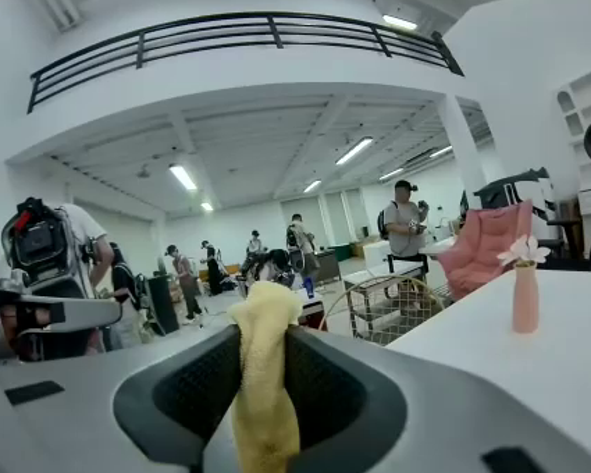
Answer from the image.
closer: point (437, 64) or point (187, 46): Point (187, 46)
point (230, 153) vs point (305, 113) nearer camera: Point (305, 113)
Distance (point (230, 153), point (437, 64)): 12.5 ft
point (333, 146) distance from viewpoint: 13.6 ft
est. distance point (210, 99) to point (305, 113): 4.9 ft
